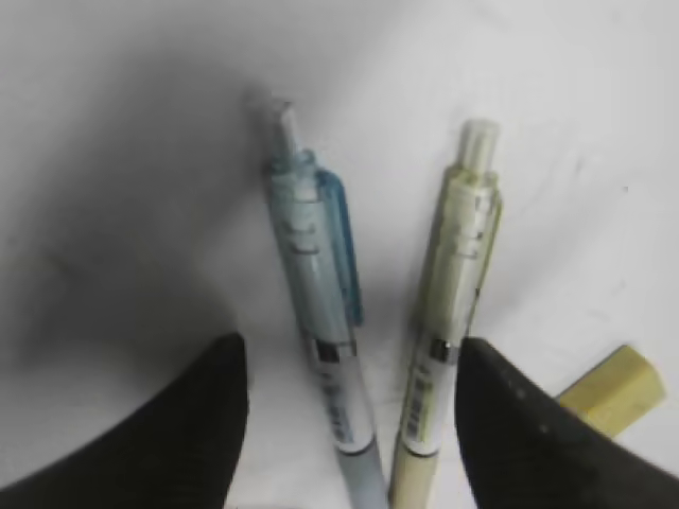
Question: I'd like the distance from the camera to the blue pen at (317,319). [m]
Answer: 0.114 metres

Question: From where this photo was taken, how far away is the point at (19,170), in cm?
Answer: 8.8 centimetres

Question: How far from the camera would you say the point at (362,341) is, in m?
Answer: 0.131 metres

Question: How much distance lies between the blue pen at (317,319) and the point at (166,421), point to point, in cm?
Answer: 4.0 centimetres

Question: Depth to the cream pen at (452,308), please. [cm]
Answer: 12.4 centimetres

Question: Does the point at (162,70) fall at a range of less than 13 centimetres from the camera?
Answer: yes

